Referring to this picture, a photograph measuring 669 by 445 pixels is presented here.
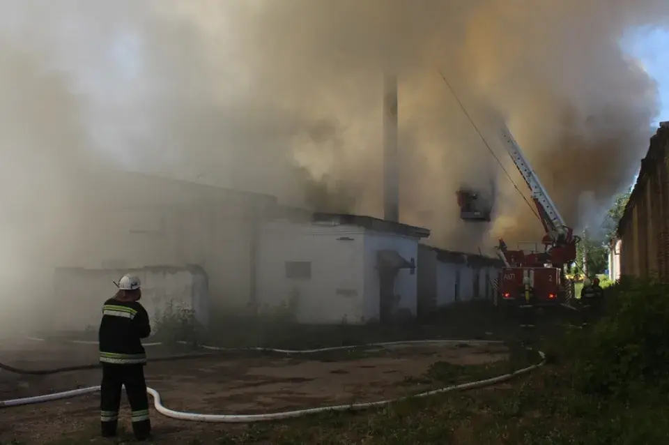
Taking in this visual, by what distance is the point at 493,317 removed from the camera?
53.7 feet

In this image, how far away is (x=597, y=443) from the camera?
4.09 m

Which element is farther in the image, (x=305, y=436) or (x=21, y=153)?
(x=21, y=153)

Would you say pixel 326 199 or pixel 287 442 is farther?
pixel 326 199

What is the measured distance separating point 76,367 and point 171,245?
6.94 metres

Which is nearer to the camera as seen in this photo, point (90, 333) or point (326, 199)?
point (90, 333)

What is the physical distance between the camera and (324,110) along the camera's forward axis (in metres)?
14.3

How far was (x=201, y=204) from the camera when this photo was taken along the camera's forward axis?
1491cm

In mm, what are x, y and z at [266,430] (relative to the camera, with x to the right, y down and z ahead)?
(-520, 1586, 4926)

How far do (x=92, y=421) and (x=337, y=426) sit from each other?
6.95 feet

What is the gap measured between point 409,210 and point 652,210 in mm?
11429

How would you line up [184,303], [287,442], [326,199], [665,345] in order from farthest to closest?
[326,199], [184,303], [665,345], [287,442]

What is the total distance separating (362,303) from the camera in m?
14.3

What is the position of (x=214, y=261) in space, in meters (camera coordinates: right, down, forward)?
(-2.84, 0.91, 15.20)

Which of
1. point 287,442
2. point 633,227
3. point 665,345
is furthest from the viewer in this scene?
point 633,227

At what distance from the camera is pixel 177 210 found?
1490 cm

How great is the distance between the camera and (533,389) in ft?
19.3

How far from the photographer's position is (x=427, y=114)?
1616cm

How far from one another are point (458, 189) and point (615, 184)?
15.5 ft

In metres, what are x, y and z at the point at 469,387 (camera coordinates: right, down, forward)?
(1.31, 1.60, 6.24)

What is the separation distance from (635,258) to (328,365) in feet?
29.2

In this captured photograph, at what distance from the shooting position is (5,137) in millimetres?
12961

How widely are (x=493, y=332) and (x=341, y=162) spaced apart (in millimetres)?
6064
